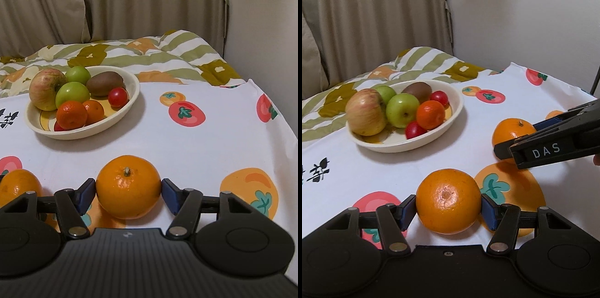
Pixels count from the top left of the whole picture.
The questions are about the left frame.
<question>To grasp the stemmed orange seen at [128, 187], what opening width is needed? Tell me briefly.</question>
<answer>About 51 millimeters across.</answer>
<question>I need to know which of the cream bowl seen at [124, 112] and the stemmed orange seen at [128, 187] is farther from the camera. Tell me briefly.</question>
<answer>Probably the cream bowl.</answer>
